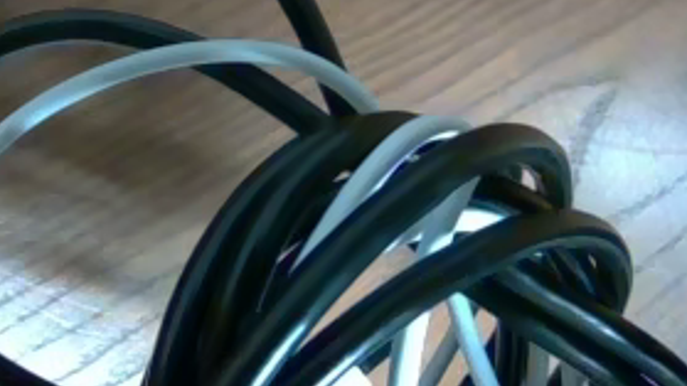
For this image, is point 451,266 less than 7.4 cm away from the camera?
no
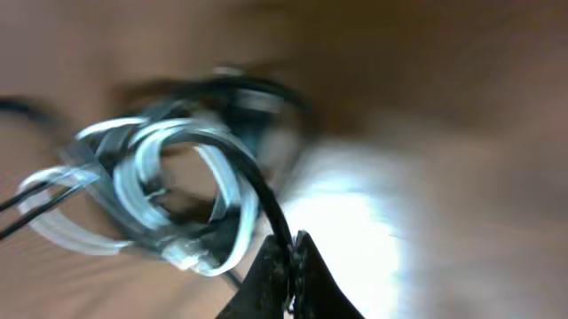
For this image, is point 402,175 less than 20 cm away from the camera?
yes
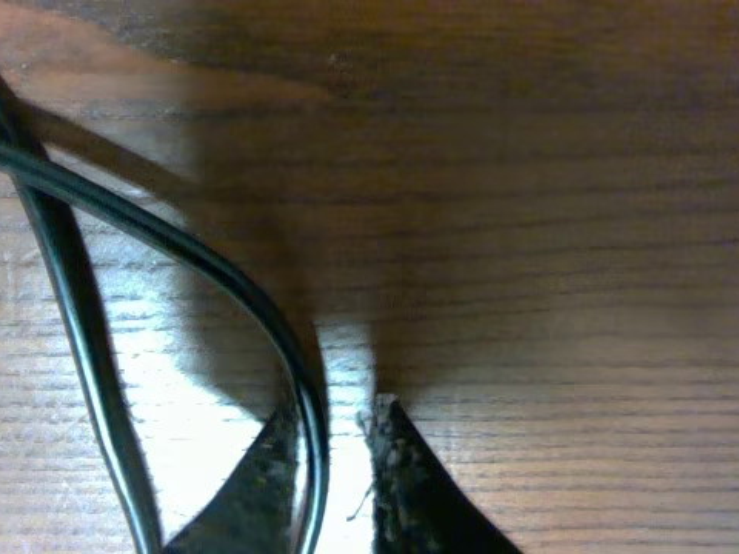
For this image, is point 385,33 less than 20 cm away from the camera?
yes
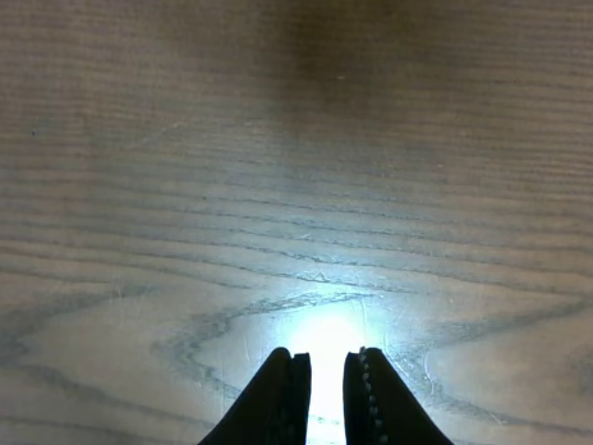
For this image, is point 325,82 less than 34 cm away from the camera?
yes
